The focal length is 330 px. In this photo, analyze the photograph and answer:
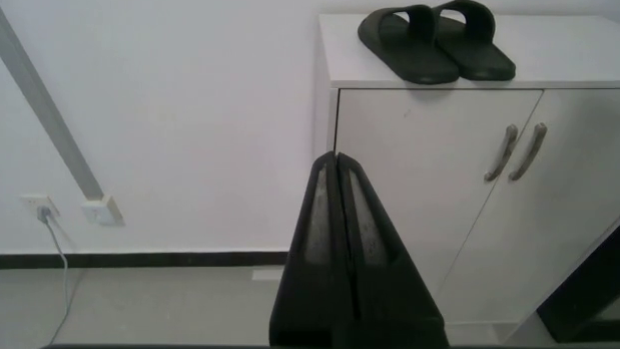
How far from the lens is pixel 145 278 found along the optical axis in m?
1.06

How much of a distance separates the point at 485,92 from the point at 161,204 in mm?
848

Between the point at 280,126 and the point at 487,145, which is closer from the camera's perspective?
the point at 487,145

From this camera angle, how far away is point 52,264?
105.8 cm

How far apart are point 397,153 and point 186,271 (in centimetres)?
89.7

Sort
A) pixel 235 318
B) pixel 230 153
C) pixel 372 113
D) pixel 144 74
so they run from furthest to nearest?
pixel 235 318 → pixel 230 153 → pixel 144 74 → pixel 372 113

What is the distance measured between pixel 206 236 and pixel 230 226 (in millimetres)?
92

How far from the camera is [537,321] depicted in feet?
3.49

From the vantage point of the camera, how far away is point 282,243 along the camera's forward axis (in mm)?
1019

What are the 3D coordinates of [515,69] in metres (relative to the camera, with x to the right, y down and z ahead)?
(0.259, -0.132, 0.408)

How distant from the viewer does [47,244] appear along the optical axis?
3.311 feet

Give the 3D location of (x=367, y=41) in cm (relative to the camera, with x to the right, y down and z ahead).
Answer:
(8.2, -19.4, 47.3)

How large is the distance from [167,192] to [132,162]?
0.12m

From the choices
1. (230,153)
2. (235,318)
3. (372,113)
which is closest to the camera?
(372,113)

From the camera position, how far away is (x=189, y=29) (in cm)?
64.2

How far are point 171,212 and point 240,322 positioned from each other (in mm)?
399

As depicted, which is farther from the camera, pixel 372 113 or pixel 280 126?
pixel 280 126

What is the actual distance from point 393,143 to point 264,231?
65.8cm

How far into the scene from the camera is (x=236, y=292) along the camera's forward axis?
1.05 meters

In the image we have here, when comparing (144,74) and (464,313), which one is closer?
(144,74)

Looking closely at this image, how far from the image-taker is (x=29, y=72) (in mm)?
667

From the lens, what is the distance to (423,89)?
1.334ft

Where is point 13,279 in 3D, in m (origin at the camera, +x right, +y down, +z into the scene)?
(-0.979, 0.345, 1.038)
